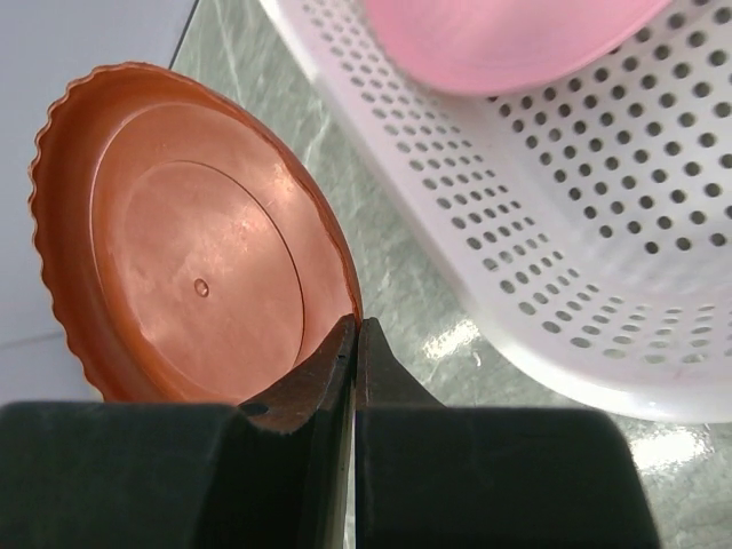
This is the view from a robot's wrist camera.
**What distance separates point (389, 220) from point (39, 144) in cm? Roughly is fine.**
20

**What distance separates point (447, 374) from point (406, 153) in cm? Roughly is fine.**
15

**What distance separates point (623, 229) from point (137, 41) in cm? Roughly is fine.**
52

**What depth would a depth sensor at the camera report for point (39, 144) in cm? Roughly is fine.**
18

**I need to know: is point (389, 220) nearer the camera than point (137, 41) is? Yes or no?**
yes

